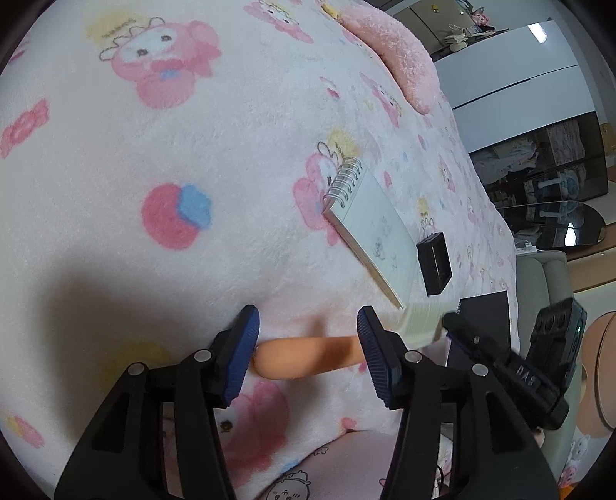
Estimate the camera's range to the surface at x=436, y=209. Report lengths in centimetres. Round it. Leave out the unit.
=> 33
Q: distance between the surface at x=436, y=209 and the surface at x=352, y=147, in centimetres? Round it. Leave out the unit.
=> 22
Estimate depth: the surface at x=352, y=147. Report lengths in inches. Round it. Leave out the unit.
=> 7
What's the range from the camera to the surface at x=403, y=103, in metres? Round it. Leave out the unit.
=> 0.34
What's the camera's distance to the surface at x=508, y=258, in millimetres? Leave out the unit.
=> 849
